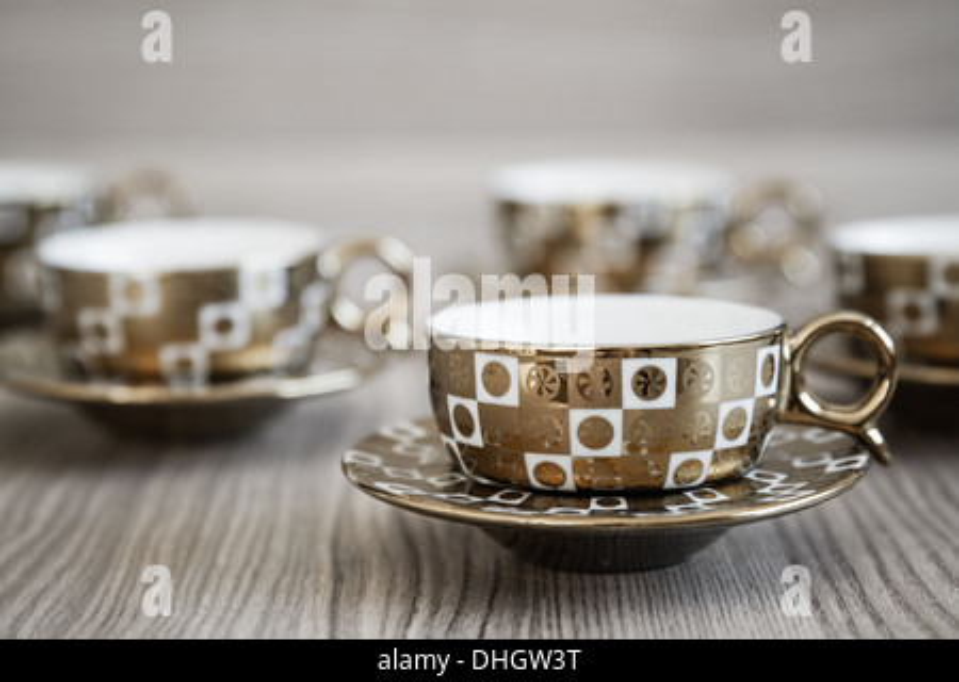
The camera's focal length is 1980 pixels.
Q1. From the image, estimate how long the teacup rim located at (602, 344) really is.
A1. 0.099 meters

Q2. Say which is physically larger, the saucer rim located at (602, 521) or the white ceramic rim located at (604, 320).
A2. the saucer rim

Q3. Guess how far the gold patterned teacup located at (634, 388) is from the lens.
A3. 0.525 meters

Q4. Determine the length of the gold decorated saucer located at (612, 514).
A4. 0.135 meters

